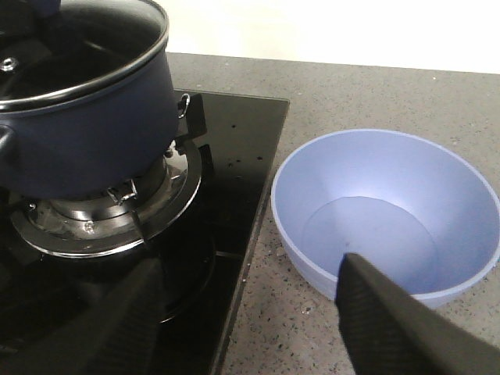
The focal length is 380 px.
the light blue round bowl seen at column 387, row 215 left/right from fingers (m; use signs: + is left):
-0.12
the light blue round bowl seen at column 387, row 215 forward distance from tips along the tool axis (m):
0.20
